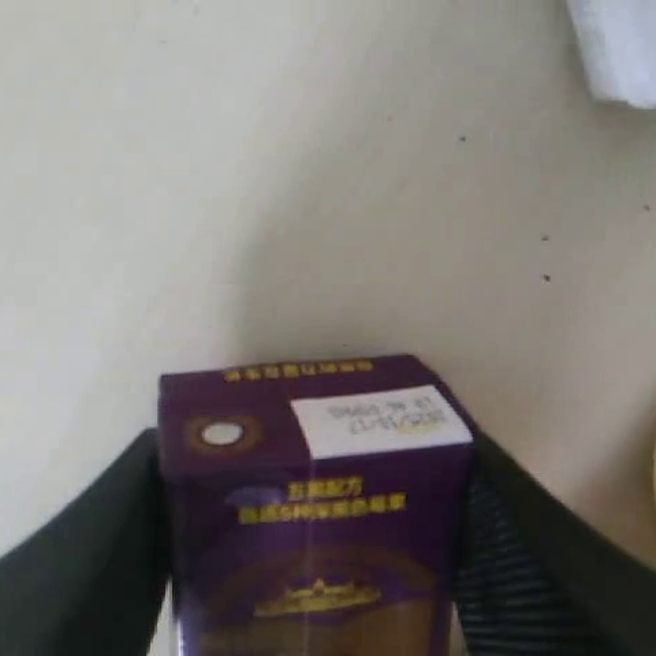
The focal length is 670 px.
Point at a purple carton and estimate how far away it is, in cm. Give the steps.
Location: (316, 474)
Endpoints: (170, 505), (459, 505)
Size in pixels = 459 − 170 = 289 px
Actual size ≈ 4.4 cm
Distance = focal length × actual size / size in pixels = 670 × 4.4 / 289 = 10.2 cm
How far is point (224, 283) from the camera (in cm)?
12.0
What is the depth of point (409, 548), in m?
0.11
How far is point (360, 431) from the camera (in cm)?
10.4
